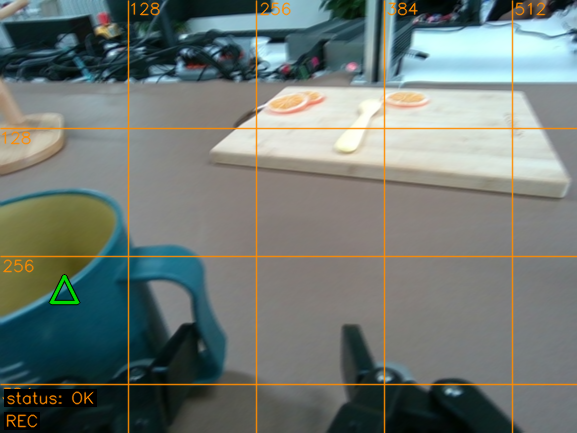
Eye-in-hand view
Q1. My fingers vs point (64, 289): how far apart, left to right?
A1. left: 2.3 inches

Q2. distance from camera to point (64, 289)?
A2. 4.2 inches

